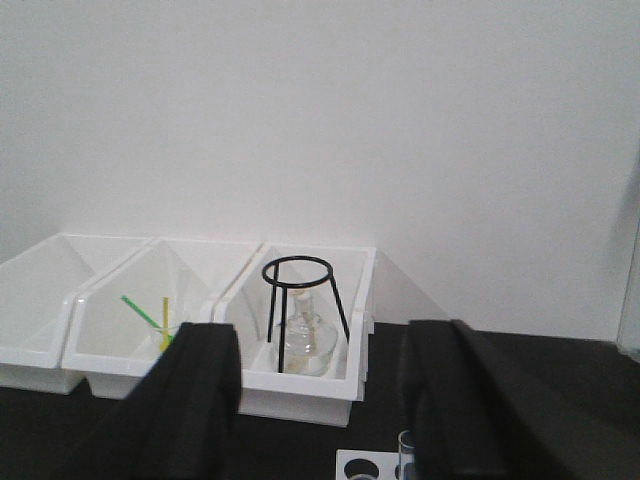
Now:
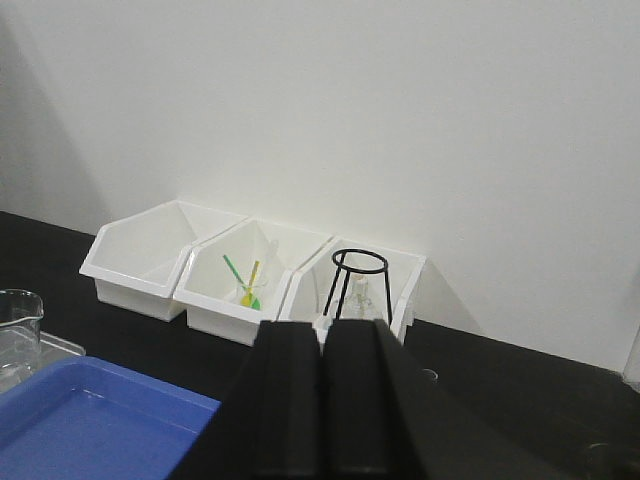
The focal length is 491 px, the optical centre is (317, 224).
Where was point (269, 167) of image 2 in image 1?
[169, 174]
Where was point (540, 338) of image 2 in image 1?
[519, 318]
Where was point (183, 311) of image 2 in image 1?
[83, 379]
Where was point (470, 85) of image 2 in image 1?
[392, 35]
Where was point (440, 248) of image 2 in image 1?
[390, 236]
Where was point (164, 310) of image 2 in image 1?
[58, 382]
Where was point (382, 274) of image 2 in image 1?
[327, 283]
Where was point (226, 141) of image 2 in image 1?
[109, 150]
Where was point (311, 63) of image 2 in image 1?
[195, 36]
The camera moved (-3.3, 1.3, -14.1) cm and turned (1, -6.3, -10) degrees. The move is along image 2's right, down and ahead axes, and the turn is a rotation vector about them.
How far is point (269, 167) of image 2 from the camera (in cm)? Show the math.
In image 1: (169, 174)
Lens distortion: small
Corrected for the turn = (169, 174) rotated by (-1, 6.3, 10) degrees = (236, 164)
Disparity in x = 236 - 269 = -33 px
Pixels from centre = 236 - 317 = -81 px
Depth = (focal length * move right - pixels from centre * move ahead) / disparity = (491 * (-3.3) - (-81) * (-14.1)) / (-33) = (-1620.3 - 1142.1) / (-33) = -2762.4 / (-33) = 83.7 cm
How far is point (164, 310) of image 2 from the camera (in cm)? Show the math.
In image 1: (58, 382)
Lens distortion: small
Corrected for the turn = (58, 382) rotated by (-1, 6.3, 10) degrees = (100, 342)
Disparity in x = 100 - 164 = -64 px
Pixels from centre = 100 - 317 = -217 px
Depth = (focal length * move right - pixels from centre * move ahead) / disparity = (491 * (-3.3) - (-217) * (-14.1)) / (-64) = (-1620.3 - 3059.7) / (-64) = -4680 / (-64) = 73.1 cm
